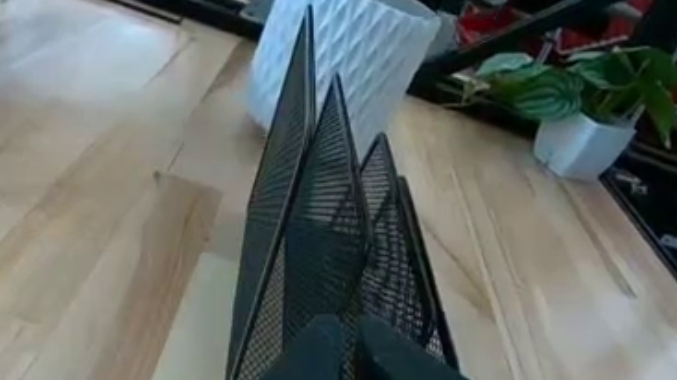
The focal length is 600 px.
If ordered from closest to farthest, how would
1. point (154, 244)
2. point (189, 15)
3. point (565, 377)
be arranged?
1. point (154, 244)
2. point (565, 377)
3. point (189, 15)

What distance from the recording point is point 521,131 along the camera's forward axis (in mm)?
772

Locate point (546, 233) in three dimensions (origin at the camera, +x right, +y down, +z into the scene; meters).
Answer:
(0.186, 0.040, 0.549)

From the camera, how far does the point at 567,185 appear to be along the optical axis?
0.68m

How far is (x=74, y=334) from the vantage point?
0.24 m

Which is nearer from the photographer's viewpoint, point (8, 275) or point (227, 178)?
point (8, 275)

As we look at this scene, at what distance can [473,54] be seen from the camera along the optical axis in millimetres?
751

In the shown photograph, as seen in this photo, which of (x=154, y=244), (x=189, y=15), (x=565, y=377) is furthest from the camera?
(x=189, y=15)

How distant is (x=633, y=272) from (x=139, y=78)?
457 mm

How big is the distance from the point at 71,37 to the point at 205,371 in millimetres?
367

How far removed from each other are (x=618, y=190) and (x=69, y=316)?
649 mm

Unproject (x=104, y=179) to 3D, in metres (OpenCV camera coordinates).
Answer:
(-0.135, -0.006, 0.336)

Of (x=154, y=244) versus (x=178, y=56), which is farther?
(x=178, y=56)

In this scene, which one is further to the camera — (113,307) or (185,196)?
(185,196)

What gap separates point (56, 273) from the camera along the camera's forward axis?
0.865 ft

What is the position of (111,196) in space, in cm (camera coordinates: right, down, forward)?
(-12.7, 0.4, 32.5)

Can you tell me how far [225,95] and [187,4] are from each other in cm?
22.9

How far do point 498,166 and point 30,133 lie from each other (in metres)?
0.47

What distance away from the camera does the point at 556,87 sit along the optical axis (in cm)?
68.8

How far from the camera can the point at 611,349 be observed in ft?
1.38

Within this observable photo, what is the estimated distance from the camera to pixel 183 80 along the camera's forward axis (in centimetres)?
49.9

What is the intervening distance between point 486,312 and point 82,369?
26.5 cm

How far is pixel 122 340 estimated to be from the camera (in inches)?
9.65
